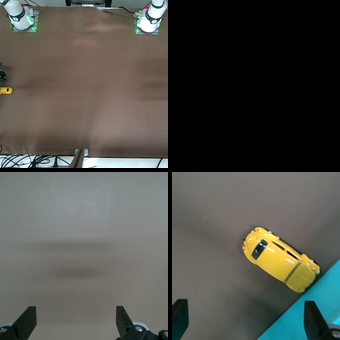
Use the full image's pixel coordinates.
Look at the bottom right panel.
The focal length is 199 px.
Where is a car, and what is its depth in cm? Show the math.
Location: (280, 266)
Endpoints: (246, 236), (313, 282)
Apparent size = sqrt((313 - 246)**2 + (282 - 236)**2) = 81 px
Real size ~ 10.7 cm
Distance = focal length * real size / apparent size = 199 * 10.7 / 81 = 26.3 cm
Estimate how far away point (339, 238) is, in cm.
26.8
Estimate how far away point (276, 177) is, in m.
0.256
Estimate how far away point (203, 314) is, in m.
0.291
